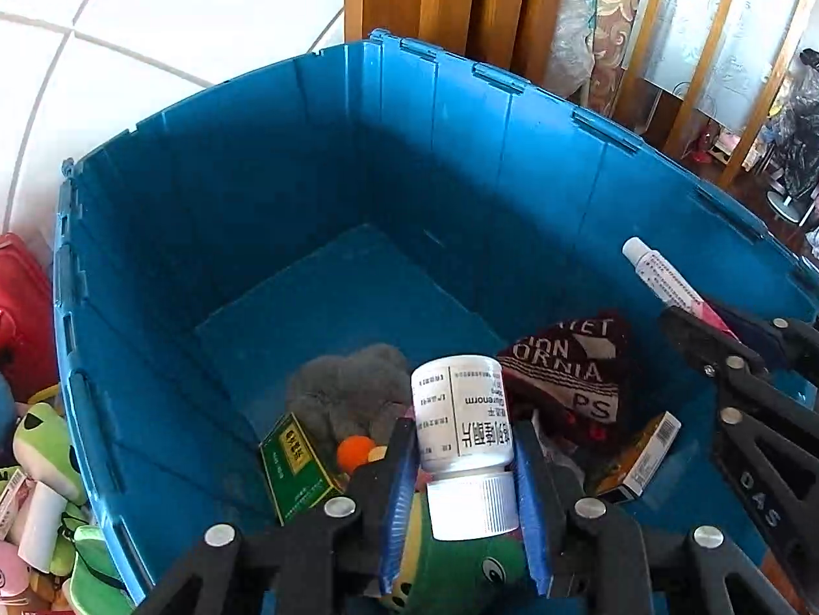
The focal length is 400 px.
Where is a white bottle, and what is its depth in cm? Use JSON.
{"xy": [463, 429], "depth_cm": 10.7}
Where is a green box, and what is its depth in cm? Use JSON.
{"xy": [298, 479], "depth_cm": 28.1}
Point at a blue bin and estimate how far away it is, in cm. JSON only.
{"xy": [384, 188], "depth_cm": 52.6}
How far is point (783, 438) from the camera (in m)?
0.09
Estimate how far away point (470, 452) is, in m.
0.10
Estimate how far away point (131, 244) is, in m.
0.32
